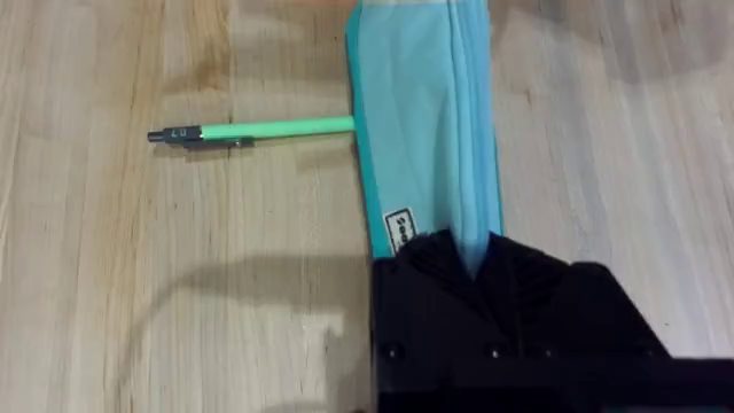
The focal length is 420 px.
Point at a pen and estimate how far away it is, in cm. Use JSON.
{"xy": [200, 137], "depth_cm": 26.7}
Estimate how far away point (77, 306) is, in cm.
25.5
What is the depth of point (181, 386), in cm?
24.8
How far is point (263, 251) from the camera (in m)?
0.267
